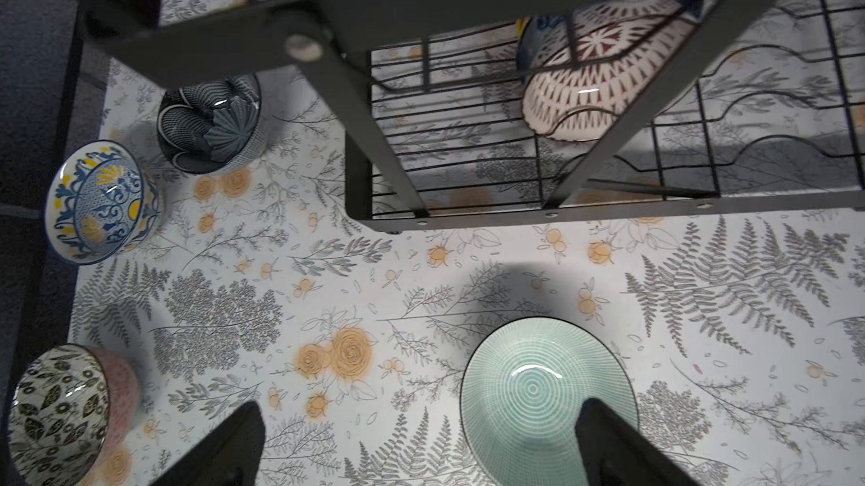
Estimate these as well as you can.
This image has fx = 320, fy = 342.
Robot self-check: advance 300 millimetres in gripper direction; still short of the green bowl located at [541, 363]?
no
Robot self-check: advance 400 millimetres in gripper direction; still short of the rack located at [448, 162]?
no
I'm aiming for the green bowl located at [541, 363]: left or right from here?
right
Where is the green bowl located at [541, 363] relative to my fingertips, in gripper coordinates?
Shift 0.101 metres to the right, 0.121 metres down and 0.127 metres forward.
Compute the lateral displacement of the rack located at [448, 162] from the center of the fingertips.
I'd say 0.031 metres to the right.
